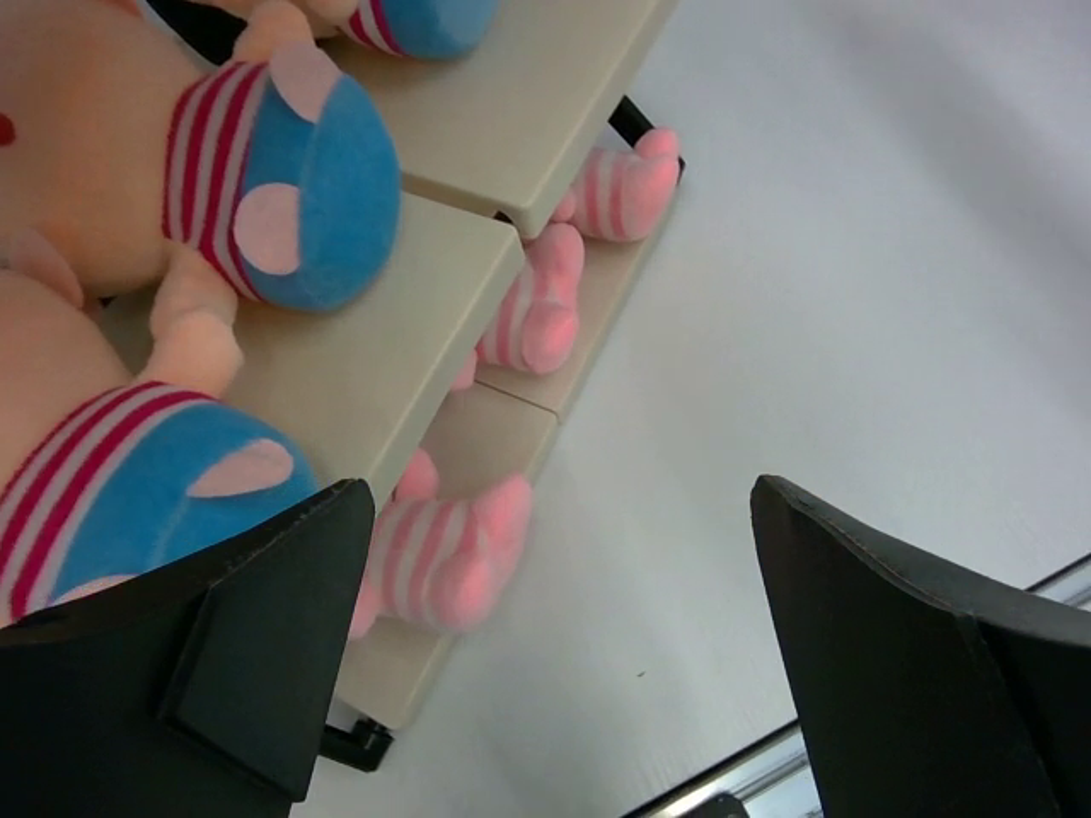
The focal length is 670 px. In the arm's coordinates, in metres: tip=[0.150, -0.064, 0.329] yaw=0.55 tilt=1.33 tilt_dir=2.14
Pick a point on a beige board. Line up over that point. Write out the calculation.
Beige board: at (495, 128)
Spot straight below the gripper: (606, 652)
Error right in the image ≈ -0.037 m
Error up in the image ≈ 0.211 m
Image right, in the arm's axes = (cos(yaw), sin(yaw)) = (cos(0.55), sin(0.55)) = (0.853, 0.523)
Image up, in the arm's axes = (-sin(yaw), cos(yaw)) = (-0.523, 0.853)
Move = error right × image right + error up × image up = -0.037 × (0.853, 0.523) + 0.211 × (-0.523, 0.853) = (-0.142, 0.161) m
New position = tip + move = (0.150, -0.064) + (-0.142, 0.161) = (0.008, 0.097) m
Length of the move = √((-0.142)² + 0.161²) = 0.215 m
Already lined up (within 0.02 m)? 0.215 ≥ 0.02, so no
